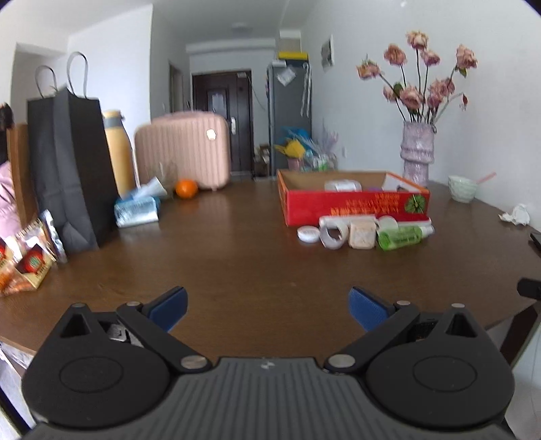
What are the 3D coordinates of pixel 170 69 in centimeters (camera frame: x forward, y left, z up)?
(304.5, 148.1, 234.5)

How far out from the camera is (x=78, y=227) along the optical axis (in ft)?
1.256

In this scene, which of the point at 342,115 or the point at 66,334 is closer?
the point at 66,334

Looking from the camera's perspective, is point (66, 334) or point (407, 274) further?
point (407, 274)

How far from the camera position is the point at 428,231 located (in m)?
0.402

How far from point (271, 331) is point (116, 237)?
39.7 cm

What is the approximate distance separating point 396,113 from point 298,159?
163.7cm

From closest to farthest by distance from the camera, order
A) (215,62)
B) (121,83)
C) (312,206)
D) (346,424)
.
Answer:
(346,424)
(312,206)
(121,83)
(215,62)

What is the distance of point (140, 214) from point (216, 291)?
33.4cm

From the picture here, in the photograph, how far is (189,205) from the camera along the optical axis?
0.635 m

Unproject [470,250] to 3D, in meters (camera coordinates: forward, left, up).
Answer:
(0.361, -0.378, -0.044)

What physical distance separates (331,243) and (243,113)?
4.768 meters

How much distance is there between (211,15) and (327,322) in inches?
153.59

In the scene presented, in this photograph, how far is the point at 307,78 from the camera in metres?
2.871

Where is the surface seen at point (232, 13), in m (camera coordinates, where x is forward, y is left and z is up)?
(2.544, 0.513, 2.953)

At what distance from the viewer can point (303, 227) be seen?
482mm

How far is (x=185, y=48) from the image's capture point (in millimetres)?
3605

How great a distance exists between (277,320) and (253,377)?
0.693 ft

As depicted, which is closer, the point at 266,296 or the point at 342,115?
the point at 266,296

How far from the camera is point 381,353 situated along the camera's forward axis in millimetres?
60

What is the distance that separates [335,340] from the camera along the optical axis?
22.3cm

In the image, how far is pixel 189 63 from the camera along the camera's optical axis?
13.271ft

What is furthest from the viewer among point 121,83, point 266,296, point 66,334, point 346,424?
point 121,83
